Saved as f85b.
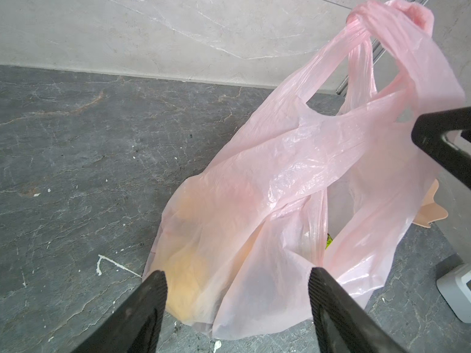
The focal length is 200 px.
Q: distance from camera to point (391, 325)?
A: 362 mm from the camera.
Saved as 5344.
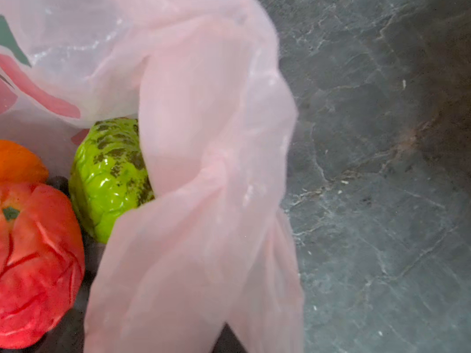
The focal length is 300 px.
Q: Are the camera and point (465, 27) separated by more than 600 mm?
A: No
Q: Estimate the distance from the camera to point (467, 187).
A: 251 mm, roughly.
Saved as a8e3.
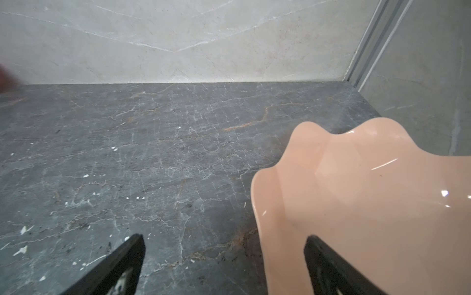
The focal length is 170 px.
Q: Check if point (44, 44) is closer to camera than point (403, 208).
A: No
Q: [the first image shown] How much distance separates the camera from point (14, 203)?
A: Depth: 288 mm.
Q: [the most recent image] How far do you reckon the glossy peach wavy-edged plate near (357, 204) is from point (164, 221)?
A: Approximately 222 mm.
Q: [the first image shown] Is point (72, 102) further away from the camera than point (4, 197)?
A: Yes
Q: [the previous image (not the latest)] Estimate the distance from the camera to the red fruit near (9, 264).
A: The depth is 104 mm.
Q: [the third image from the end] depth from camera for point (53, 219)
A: Looks like 292 mm.
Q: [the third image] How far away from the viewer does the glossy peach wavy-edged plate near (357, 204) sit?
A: Roughly 187 mm from the viewpoint.
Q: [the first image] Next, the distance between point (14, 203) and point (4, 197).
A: Just about 15 mm.
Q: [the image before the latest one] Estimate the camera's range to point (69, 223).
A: Its depth is about 131 mm.
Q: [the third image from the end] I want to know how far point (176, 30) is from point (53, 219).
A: Around 413 mm.
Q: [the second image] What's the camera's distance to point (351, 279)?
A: The camera is 230 mm from point (351, 279).
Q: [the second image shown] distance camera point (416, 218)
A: 243 mm, roughly.
